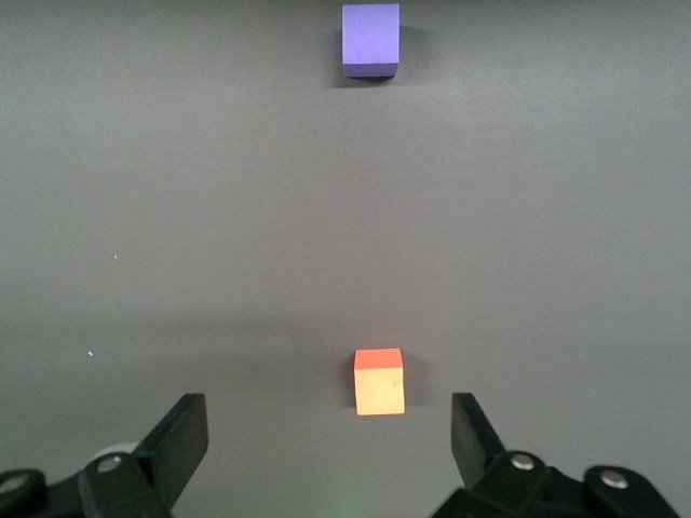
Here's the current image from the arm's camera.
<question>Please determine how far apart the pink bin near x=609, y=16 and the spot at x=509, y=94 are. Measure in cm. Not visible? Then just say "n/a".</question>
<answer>n/a</answer>
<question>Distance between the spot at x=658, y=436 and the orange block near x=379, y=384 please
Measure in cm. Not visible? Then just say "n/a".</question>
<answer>Approx. 40.4 centimeters.</answer>
